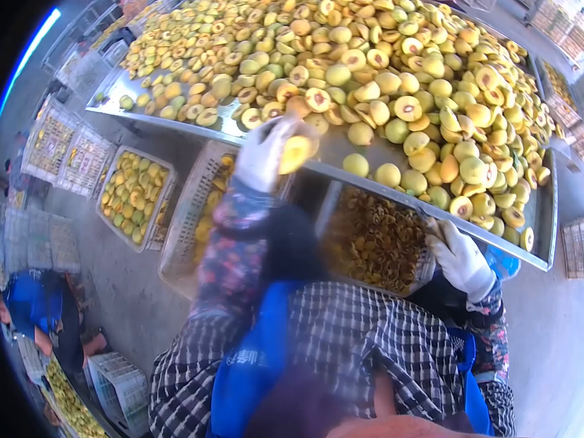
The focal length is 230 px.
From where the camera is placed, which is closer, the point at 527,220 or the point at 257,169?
the point at 257,169

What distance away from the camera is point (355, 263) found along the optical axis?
0.65m

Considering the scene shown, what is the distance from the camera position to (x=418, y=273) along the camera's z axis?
0.60m

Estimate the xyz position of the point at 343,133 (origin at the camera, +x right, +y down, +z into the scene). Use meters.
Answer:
(0.117, -0.207, 0.516)

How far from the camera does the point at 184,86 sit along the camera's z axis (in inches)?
27.21

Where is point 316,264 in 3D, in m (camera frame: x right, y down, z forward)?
(0.053, 0.101, 0.501)

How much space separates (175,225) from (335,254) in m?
0.57

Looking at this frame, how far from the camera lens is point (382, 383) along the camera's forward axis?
17.4 centimetres

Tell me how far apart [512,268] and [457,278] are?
1.618ft

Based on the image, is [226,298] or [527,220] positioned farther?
[527,220]

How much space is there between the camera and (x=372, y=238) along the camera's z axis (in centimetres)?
68.9

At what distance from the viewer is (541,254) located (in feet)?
1.05

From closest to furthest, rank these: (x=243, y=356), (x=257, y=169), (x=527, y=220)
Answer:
(x=243, y=356)
(x=257, y=169)
(x=527, y=220)

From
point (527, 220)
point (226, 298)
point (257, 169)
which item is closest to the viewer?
point (257, 169)

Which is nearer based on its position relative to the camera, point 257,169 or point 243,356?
point 243,356

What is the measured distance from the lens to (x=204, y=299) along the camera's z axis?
32.4cm

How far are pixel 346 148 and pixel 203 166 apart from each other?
0.54 m

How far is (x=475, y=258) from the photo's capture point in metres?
0.25

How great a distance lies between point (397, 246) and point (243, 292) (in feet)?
1.73

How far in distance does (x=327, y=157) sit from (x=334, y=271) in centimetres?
31.2

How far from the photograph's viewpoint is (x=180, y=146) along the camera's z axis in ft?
4.12

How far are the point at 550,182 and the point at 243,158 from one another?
0.82 metres

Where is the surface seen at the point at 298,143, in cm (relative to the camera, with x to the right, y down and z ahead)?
(0.7, -10.3, 30.5)
